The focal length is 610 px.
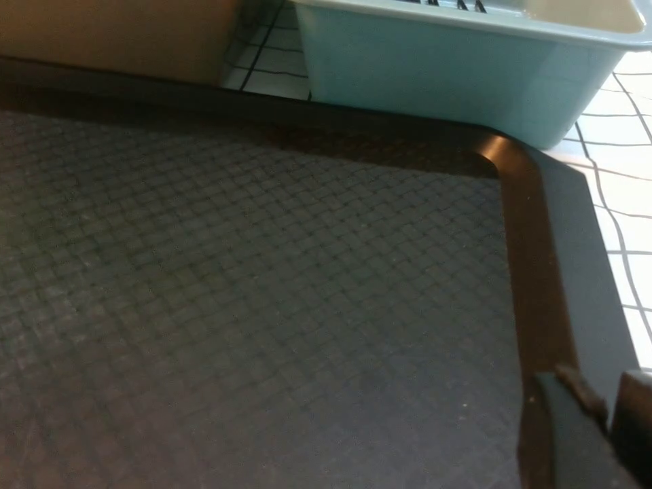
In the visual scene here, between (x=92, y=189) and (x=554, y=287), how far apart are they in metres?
0.23

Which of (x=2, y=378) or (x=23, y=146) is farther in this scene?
(x=23, y=146)

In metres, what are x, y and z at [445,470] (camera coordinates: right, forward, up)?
(0.043, 0.219, -0.081)

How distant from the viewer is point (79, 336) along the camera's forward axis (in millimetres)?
256

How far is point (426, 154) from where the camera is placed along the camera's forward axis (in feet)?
1.18

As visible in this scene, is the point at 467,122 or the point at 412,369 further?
the point at 467,122

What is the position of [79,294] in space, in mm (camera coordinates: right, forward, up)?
(-107, 272, -22)

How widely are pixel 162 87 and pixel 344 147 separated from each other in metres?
0.12

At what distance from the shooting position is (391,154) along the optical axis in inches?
14.10

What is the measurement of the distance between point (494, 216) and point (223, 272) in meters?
0.14

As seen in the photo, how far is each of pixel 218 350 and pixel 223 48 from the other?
0.20 m

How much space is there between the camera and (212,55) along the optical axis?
37.2 cm

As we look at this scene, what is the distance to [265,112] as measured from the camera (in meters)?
0.37

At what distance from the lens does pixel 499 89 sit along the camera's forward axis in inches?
13.64

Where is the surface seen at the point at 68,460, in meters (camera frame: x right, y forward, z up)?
(-0.089, 0.218, -0.075)

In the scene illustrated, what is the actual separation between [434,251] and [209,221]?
0.11m

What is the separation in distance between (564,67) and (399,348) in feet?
0.60

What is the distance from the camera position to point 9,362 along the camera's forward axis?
0.808 ft

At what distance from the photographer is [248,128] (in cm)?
36.9

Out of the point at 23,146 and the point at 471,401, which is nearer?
the point at 471,401

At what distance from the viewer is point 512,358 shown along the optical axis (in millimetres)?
256
